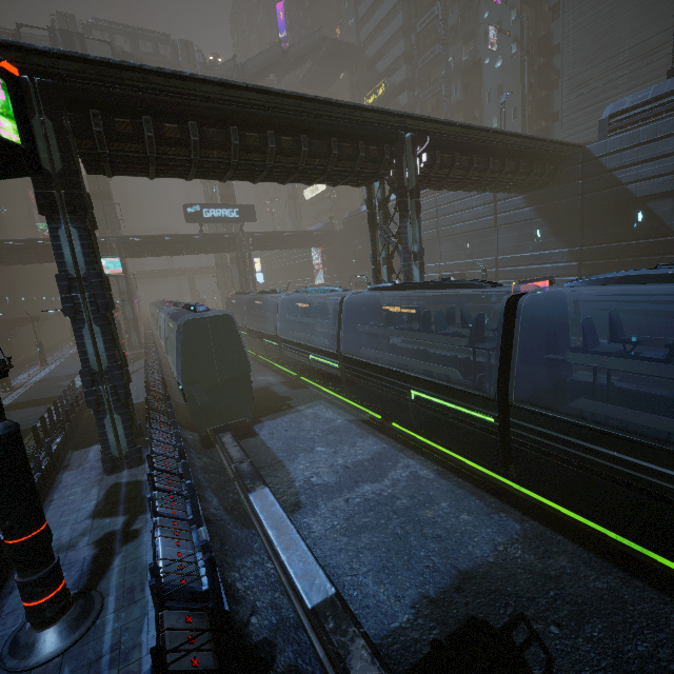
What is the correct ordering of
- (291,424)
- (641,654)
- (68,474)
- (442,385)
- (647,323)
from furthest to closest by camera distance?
(647,323), (291,424), (68,474), (442,385), (641,654)

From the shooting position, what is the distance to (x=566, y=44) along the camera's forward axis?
29.7 metres

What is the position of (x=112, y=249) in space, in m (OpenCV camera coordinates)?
(-23.50, -9.19, 35.22)

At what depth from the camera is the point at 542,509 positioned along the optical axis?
29.7ft

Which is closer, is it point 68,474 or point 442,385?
point 442,385

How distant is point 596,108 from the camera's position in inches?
1128

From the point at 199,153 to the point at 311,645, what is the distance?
45.6 ft

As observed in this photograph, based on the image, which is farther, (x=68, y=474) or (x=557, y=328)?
(x=68, y=474)

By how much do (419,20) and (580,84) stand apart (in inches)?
1012

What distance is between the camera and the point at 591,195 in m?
20.8

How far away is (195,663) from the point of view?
4.83 m

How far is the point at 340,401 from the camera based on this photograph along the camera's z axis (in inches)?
721

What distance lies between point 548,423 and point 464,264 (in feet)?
79.8

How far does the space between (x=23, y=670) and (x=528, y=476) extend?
10594 mm

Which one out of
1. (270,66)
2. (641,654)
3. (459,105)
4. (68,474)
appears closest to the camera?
(641,654)

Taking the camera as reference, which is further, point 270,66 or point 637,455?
point 270,66

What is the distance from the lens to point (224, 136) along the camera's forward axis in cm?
1166

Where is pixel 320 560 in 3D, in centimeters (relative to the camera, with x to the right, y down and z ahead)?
(-40, 553, 833)

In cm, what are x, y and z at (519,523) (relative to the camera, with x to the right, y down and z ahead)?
(478, 489, 882)

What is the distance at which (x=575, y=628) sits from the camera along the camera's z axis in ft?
20.5

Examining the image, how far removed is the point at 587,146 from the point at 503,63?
923 inches

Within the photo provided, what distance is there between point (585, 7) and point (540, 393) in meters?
37.8

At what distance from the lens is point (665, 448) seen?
5.92 metres
